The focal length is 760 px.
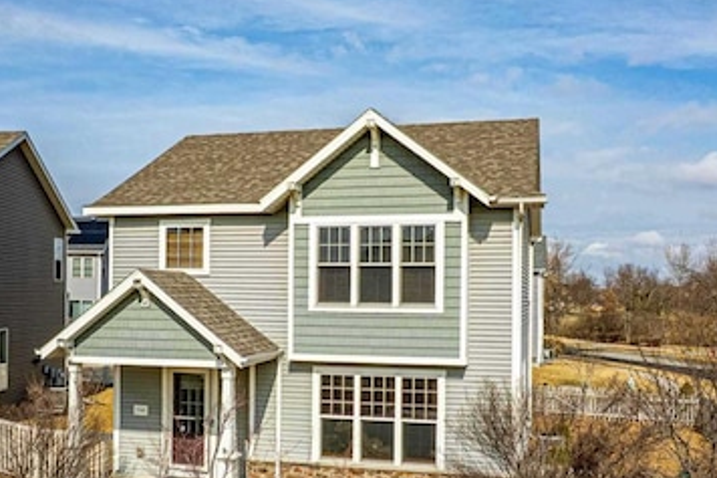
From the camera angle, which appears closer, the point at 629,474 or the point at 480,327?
the point at 629,474

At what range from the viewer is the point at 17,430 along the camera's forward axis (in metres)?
14.2

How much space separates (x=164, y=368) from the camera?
15179 mm

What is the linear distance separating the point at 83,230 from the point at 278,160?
32.1 meters

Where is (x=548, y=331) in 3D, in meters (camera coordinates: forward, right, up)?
(64.87, 15.90, -7.87)

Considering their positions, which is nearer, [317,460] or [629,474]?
[629,474]

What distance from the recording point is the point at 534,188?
14880 millimetres

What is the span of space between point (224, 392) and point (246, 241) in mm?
3641

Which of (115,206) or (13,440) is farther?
(115,206)

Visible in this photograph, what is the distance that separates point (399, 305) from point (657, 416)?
5477 mm

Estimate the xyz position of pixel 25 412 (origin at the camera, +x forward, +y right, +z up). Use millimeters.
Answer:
(15921, -7293, -3782)

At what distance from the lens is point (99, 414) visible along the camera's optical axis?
2187 centimetres

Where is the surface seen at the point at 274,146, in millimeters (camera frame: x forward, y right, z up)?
(18997, -2104, 2290)

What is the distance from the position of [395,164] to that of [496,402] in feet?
16.3

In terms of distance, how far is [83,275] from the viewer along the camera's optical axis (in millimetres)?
40323

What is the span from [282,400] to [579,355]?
35.7 meters

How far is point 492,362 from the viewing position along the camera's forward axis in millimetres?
14694

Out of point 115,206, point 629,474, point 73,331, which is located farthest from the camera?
point 115,206

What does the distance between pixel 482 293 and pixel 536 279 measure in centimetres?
2177

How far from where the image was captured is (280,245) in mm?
15878

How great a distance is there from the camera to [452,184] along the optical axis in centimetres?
1464

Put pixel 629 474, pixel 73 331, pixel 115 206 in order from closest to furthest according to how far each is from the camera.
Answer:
1. pixel 629 474
2. pixel 73 331
3. pixel 115 206

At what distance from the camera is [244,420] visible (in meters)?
15.2
